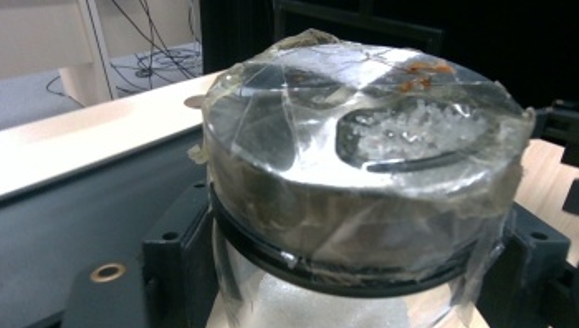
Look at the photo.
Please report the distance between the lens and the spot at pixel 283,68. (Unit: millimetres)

68mm.

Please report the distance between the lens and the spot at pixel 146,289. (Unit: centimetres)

6.8cm.

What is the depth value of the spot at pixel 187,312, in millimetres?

72mm.

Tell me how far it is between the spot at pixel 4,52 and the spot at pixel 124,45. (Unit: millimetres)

434mm.

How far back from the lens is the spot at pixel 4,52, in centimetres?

133.5cm.

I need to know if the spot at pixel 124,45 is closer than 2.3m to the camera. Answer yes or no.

Yes.

